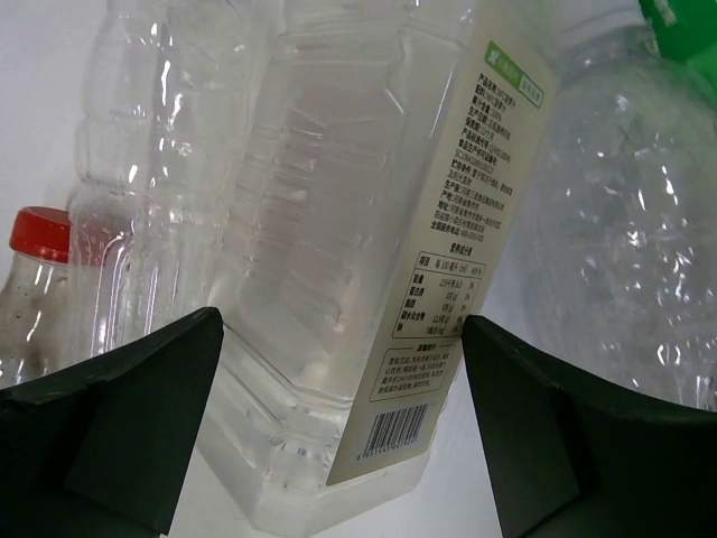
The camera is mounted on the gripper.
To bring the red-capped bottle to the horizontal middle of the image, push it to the right.
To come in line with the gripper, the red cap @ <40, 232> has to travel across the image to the right.
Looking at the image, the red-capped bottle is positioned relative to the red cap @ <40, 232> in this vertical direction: down.
